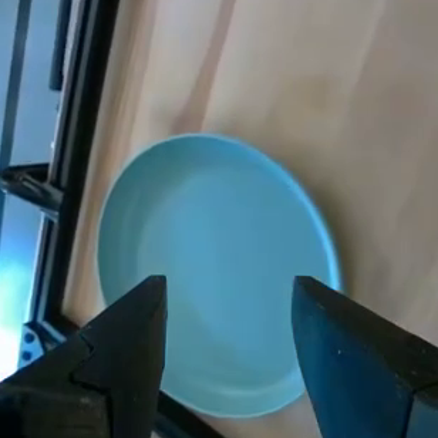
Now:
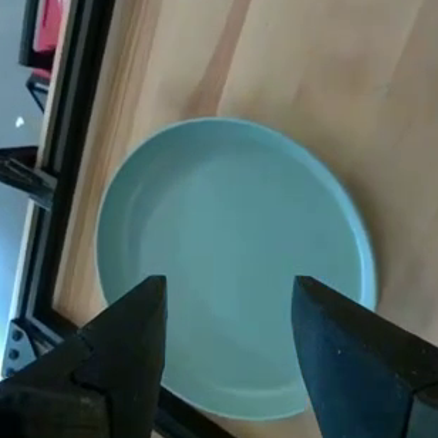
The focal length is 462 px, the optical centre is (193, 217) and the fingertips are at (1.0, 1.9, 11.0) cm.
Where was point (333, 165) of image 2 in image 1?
[303, 179]
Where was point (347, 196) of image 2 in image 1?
[312, 208]
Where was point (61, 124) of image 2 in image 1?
[67, 142]
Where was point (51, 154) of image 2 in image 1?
[59, 169]
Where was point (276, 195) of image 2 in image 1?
[255, 206]
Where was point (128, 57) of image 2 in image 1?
[125, 82]
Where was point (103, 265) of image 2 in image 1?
[103, 271]
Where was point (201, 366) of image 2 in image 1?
[195, 368]
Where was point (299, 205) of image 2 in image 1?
[275, 216]
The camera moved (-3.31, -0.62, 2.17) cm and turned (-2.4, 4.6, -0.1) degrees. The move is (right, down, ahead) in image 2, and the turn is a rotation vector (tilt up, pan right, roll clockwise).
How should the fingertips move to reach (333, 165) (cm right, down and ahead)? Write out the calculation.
Same point in image 1: (303, 179)
Lens distortion: small
Without the rotation = (303, 179) rotated by (2.4, -4.6, 0.1) degrees = (265, 160)
Parallax in x = 265 - 333 = -68 px
Pixels from centre = 265 - 193 = 72 px
Depth = (focal length * move right - pixels from centre * move ahead) / parallax = (462 * (-3.31) - 72 * 2.17) / (-68) = (-1529.22 - 156.24) / (-68) = -1685.46 / (-68) = 24.8 cm
Right of the camera = (x - centre x) * depth / focal length = (333 - 193) * 24.8 / 462 = 7.5 cm
Down from the camera = (y - centre y) * depth / focal length = (165 - 217) * 24.8 / 462 = -2.8 cm
From the fingertips = (right, down, depth) - fingertips = (7.5, -2.8, 24.8) - (1.0, 1.9, 11.0) = (6.5, -4.7, 13.8) cm
Between the fingers? no
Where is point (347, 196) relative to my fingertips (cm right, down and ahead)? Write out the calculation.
Same point in image 1: (312, 208)
Lens distortion: small
Without the rotation = (312, 208) rotated by (2.4, -4.6, 0.1) degrees = (273, 189)
Parallax in x = 273 - 347 = -74 px
Pixels from centre = 273 - 193 = 80 px
Depth = (focal length * move right - pixels from centre * move ahead) / parallax = (462 * (-3.31) - 80 * 2.17) / (-74) = (-1529.22 - 173.6) / (-74) = -1702.82 / (-74) = 23.0 cm
Right of the camera = (x - centre x) * depth / focal length = (347 - 193) * 23.0 / 462 = 7.7 cm
Down from the camera = (y - centre y) * depth / focal length = (196 - 217) * 23.0 / 462 = -1.0 cm
From the fingertips = (right, down, depth) - fingertips = (7.7, -1.0, 23.0) - (1.0, 1.9, 11.0) = (6.7, -2.9, 12.0) cm
Between the fingers? no
